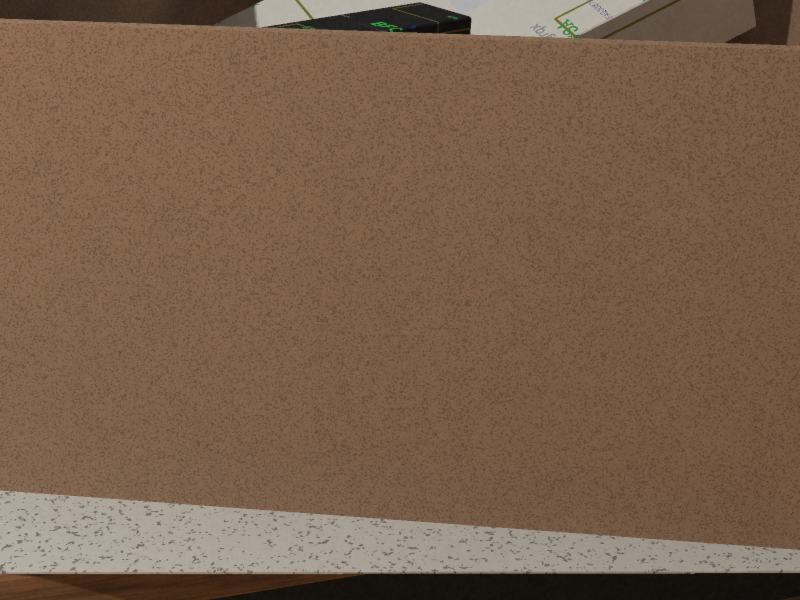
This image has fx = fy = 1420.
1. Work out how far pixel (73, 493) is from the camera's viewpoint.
roughly 25.9 in
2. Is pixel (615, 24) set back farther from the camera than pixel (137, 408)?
yes
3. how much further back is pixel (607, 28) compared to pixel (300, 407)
roughly 7.0 in
